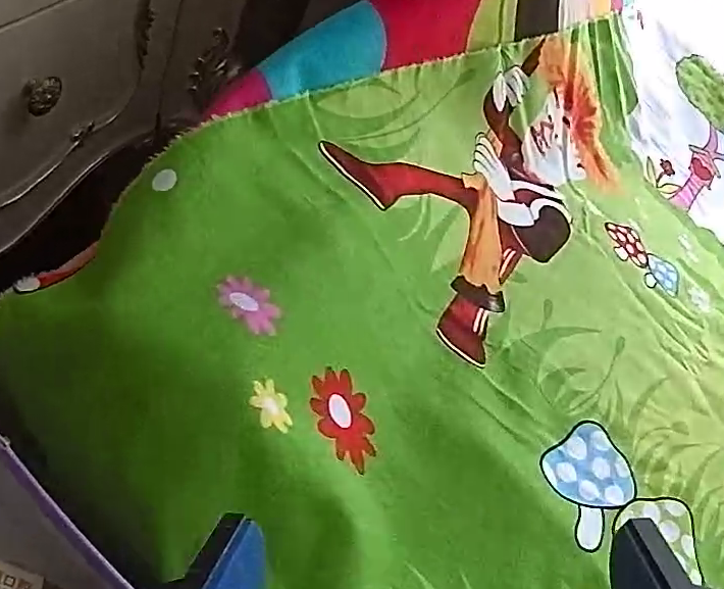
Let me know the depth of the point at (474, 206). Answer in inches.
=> Its depth is about 12.7 inches.
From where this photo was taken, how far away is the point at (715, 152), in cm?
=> 51.0 centimeters from the camera.
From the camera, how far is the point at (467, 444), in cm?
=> It's roughly 23.5 centimeters from the lens.
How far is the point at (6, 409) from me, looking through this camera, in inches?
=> Close to 7.8 inches.
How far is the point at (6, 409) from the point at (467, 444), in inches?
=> Approximately 6.9 inches.
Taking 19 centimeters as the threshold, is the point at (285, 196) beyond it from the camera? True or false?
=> true
